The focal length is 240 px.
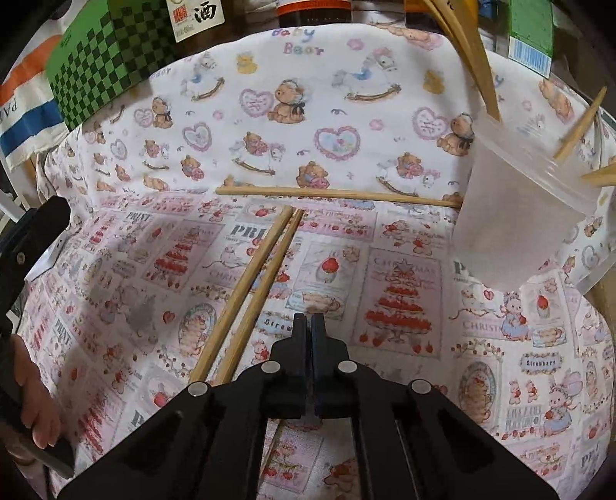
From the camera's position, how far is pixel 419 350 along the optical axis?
115mm

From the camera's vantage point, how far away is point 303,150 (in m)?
0.182

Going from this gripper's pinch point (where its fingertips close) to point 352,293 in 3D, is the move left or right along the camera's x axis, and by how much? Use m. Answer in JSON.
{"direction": "right", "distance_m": 0.026}

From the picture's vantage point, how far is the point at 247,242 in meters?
0.180

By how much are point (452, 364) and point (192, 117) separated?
0.899 feet

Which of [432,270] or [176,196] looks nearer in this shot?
[432,270]

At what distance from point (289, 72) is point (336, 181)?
104 mm

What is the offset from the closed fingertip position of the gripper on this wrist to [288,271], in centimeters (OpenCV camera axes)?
(-1.5, -2.8, 2.9)

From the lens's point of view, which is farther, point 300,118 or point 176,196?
point 176,196

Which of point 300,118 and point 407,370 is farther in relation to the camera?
point 300,118

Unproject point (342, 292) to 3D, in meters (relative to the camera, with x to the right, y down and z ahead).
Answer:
(0.021, 0.020, 0.144)

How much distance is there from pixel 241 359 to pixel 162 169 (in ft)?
0.771

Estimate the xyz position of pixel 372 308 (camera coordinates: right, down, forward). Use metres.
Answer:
(0.038, 0.029, 0.136)

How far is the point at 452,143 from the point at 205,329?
0.726ft

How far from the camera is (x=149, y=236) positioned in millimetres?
200

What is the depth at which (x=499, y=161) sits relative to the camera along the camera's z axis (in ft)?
0.264

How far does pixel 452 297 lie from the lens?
5.21 inches

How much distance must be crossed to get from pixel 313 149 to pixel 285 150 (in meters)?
0.024

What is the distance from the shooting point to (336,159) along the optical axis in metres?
0.184

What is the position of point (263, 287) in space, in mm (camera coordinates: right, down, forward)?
(-29, 18, 148)

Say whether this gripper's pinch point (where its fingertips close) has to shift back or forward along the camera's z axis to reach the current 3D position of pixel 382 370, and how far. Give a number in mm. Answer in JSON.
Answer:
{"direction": "back", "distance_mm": 18}

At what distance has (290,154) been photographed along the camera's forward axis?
0.615 feet

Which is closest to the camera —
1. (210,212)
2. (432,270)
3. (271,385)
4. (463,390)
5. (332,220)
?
(271,385)

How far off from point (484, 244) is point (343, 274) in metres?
0.098

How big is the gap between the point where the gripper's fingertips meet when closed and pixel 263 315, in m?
0.030

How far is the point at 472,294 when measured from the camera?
0.431 feet

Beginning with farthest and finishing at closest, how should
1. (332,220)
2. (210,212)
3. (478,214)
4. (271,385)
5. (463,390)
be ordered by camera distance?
(210,212) → (332,220) → (478,214) → (463,390) → (271,385)
